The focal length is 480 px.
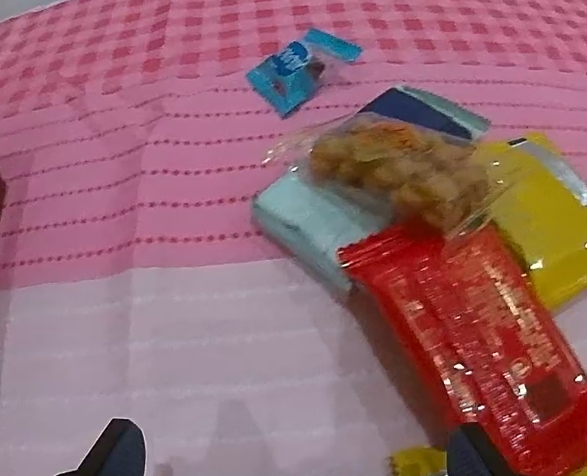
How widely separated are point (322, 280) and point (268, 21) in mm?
211

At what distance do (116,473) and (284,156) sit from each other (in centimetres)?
18.2

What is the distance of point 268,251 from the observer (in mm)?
208

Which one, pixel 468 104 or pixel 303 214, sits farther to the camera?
pixel 468 104

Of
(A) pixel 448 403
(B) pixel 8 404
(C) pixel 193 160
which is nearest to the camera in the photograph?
(A) pixel 448 403

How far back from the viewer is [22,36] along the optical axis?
33.8 centimetres

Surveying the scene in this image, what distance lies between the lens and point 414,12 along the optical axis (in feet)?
1.06

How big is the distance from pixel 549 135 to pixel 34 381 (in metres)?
0.30

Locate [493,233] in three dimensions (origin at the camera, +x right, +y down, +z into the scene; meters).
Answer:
(0.075, -0.003, 0.170)

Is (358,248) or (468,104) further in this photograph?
(468,104)

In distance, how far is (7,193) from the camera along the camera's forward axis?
238 mm

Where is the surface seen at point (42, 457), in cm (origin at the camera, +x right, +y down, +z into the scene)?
(-10.2, 8.5, 15.8)

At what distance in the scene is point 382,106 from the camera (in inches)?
9.33

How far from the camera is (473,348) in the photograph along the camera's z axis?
148mm

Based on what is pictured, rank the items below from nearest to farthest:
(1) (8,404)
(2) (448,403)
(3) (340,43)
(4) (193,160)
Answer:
1. (2) (448,403)
2. (1) (8,404)
3. (4) (193,160)
4. (3) (340,43)

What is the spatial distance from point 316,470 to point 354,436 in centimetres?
1.9

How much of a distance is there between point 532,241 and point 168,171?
0.17 metres

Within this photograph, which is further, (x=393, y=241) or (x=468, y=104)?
(x=468, y=104)

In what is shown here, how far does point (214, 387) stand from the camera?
0.17 meters

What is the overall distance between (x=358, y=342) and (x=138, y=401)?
0.09 metres

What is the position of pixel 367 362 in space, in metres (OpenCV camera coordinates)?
(0.029, 0.048, 0.179)

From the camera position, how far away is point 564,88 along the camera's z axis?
0.910 ft

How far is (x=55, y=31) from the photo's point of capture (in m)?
0.34
